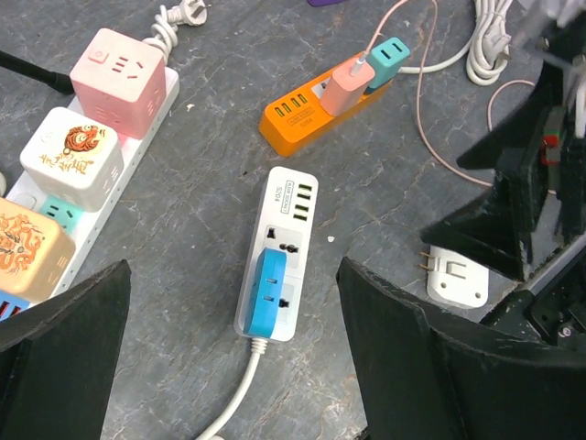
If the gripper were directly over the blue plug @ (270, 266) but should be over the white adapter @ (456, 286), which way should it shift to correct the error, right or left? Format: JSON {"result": "right"}
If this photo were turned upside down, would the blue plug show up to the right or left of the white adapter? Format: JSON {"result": "right"}
